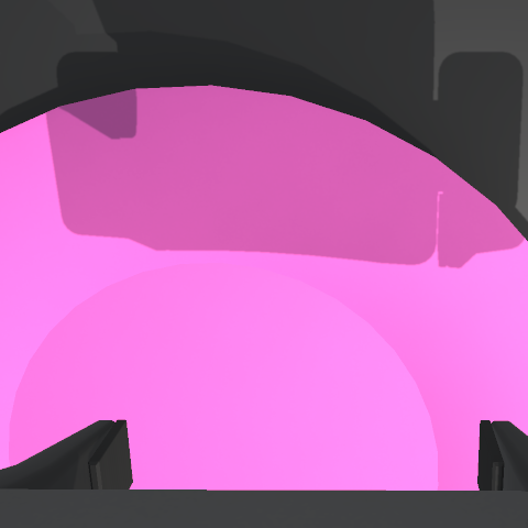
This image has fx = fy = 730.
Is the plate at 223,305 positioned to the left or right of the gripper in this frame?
left
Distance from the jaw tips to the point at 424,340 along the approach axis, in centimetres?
7.0 centimetres
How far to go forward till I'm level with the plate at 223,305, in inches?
2.9 inches
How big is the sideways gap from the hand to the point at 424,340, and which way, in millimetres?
right: 29 millimetres
